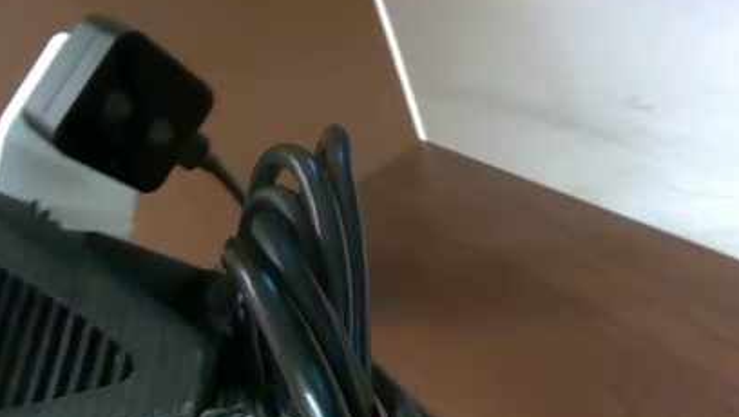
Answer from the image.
Distance of pixel [453, 305] relative to pixel [674, 207]? Use centimetres. roughly 28.8 centimetres
What distance is there between pixel [719, 267] and pixel [698, 290]? Use centimetres. roughly 4.5 centimetres
How far away from the viewer does pixel [397, 96] sit? Use centimetres. roughly 113.6 centimetres
Looking at this photo, what's the depth of pixel [506, 276]? Use centimetres. roughly 75.7 centimetres
Find the distance between pixel [453, 305] and the camera. Use centimetres. roughly 74.8 centimetres
What's the z-distance of pixel [698, 290] from the camera? Use centimetres. roughly 63.5 centimetres
Is pixel [734, 167] at less than 100 centimetres from the camera? yep
